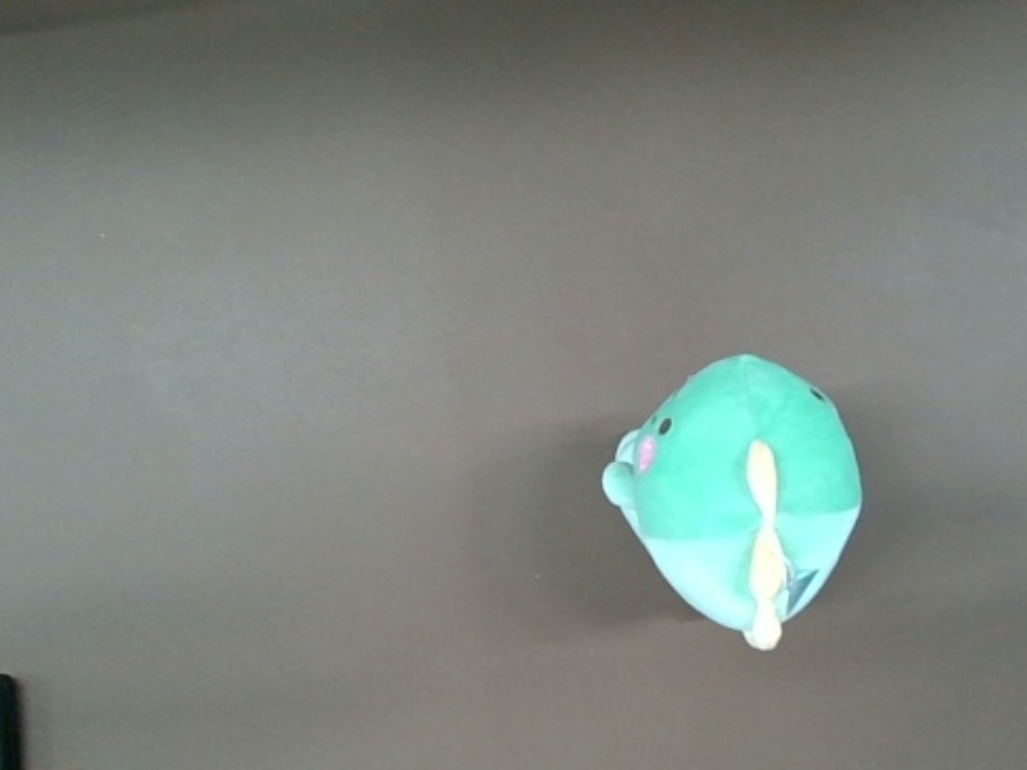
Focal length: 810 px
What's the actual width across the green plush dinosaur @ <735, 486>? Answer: 10.4 centimeters or so.
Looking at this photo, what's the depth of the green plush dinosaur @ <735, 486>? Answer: 34.2 centimeters.
